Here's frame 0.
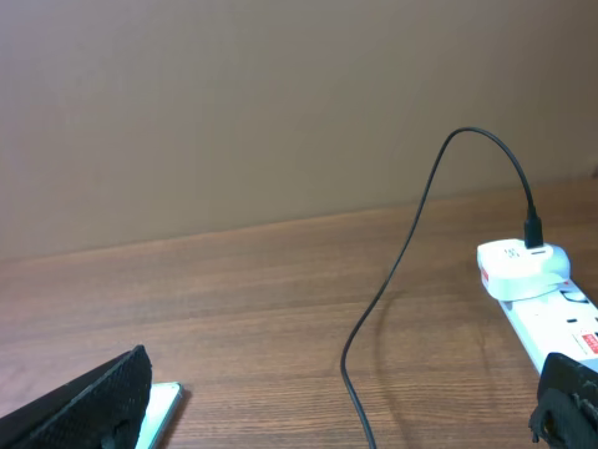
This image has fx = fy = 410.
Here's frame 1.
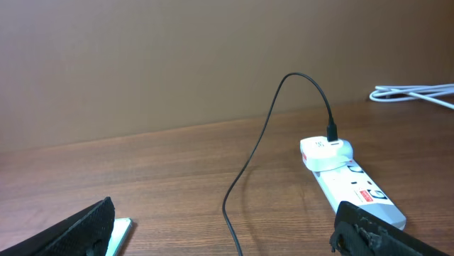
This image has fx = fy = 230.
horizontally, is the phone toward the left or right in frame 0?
Left
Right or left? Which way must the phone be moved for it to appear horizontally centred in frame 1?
Right
